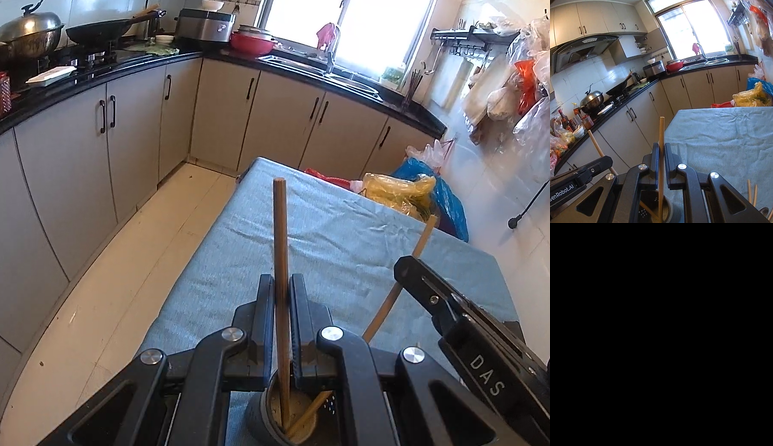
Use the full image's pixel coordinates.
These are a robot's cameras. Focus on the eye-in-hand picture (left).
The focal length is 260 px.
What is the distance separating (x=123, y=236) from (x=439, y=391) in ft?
4.37

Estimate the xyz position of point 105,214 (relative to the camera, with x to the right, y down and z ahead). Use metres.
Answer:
(-0.738, -0.034, 0.974)

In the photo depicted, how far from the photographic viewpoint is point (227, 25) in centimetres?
113.4

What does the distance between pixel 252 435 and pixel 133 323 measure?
2.851ft

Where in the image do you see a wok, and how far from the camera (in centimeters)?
(100,31), 65.1 centimeters

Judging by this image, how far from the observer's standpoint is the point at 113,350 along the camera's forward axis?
2.455 feet

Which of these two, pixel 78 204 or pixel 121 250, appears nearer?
pixel 78 204

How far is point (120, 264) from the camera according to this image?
1.02 m

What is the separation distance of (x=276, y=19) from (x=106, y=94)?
1493 mm

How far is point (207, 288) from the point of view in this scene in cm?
29.8

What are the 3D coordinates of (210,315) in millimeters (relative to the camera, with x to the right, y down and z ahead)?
(-71, 104, 273)

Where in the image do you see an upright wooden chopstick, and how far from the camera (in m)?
(280, 234), 0.115 m

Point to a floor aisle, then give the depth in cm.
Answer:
(121, 269), 100.5 cm

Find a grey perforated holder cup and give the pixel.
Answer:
[258, 419]

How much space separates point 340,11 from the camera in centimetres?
137.5

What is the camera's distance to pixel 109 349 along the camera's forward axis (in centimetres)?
74.6

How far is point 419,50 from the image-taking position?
4.362 feet

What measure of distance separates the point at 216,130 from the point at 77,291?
119.2 centimetres

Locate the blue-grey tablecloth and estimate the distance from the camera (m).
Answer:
[347, 234], 0.445 m

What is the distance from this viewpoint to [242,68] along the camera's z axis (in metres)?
1.25

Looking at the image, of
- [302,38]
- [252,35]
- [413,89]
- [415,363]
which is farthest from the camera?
[302,38]

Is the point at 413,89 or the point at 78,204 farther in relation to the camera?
the point at 413,89
